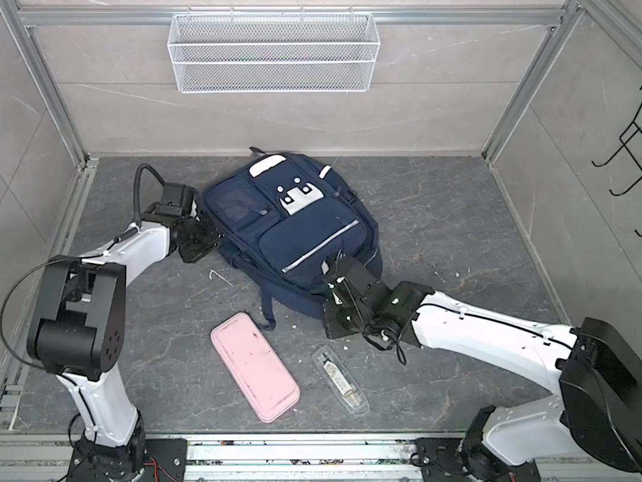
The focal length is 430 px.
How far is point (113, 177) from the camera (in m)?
1.189
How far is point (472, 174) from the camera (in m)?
1.199
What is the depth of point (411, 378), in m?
0.848
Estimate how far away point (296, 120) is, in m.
1.182
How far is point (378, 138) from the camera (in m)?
1.234
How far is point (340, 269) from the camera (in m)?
0.668
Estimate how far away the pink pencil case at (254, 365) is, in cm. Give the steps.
Real span ≈ 21.2 cm
Edges: (224, 318), (285, 412)
Span in pixels = √((285 - 224)² + (412 - 318)²) = 112 px
Depth = focal length · real span / span in pixels = 430 · 21.2 / 112 = 81.4 cm
